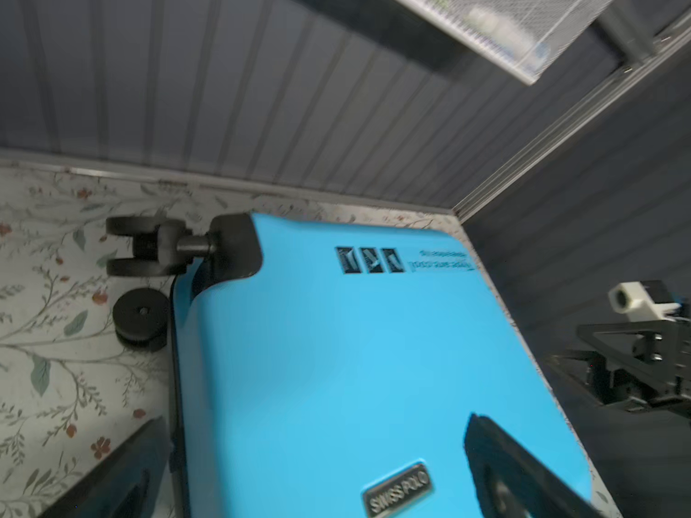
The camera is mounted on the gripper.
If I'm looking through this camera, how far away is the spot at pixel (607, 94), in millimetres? Approximately 693 mm.
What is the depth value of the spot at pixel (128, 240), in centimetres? Approximately 38.4 cm.
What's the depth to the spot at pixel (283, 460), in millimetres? Approximately 172 mm.
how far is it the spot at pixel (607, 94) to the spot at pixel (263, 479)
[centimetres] Approximately 89.6 cm.
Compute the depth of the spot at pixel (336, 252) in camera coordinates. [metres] Approximately 0.278 m.
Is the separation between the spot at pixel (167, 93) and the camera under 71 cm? Yes.
